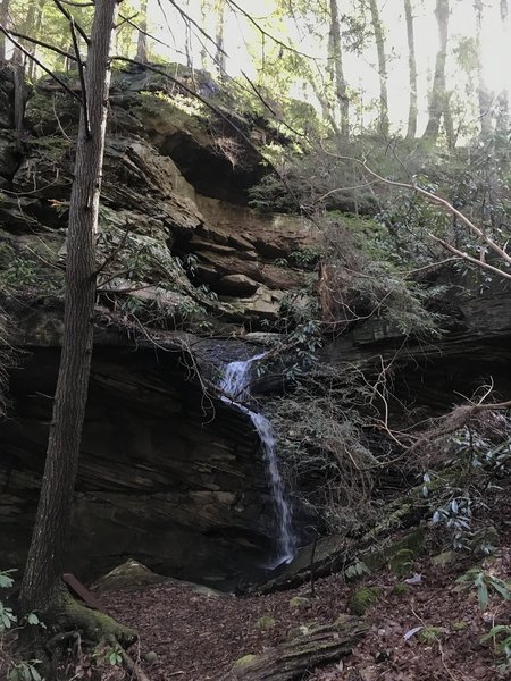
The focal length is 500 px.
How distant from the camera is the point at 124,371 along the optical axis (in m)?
9.23

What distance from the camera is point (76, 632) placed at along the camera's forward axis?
4.93m

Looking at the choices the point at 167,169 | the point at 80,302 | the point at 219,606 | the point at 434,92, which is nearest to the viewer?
the point at 80,302

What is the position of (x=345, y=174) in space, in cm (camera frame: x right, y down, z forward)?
(210, -386, 1168)

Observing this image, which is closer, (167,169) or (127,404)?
(127,404)

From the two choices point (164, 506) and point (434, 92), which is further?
point (434, 92)

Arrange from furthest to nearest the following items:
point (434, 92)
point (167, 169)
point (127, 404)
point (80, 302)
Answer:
1. point (434, 92)
2. point (167, 169)
3. point (127, 404)
4. point (80, 302)

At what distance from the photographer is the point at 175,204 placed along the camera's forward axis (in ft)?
41.0

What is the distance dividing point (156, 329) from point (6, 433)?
3.64 meters

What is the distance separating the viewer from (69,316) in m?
5.34

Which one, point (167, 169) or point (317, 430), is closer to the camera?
point (317, 430)

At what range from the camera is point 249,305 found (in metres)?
12.8

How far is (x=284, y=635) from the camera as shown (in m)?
5.00

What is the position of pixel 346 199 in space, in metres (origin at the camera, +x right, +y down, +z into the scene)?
(2.30, -3.56, 12.67)

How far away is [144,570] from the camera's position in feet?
29.2

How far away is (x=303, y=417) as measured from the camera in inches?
263

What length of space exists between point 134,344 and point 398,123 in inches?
419

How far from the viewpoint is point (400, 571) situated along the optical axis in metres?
5.30

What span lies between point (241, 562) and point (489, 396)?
5.74 m

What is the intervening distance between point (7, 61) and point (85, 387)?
10.6m

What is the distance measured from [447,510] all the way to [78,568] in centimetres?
754

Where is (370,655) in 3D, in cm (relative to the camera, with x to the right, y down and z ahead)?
(92, 251, 402)

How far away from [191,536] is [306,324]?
4960 mm
